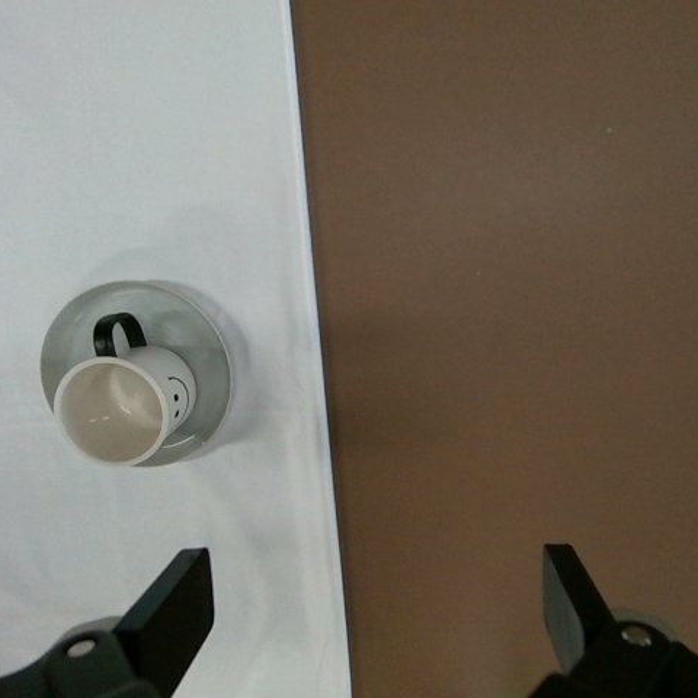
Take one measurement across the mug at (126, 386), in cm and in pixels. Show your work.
Real span ≈ 11.2 cm
Edge pixels: (75, 446), (161, 347)
Span in pixels = √((161 - 75)² + (446 - 347)²) = 131 px
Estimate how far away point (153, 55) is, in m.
0.504
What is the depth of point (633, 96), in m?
0.507
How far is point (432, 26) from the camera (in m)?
0.498
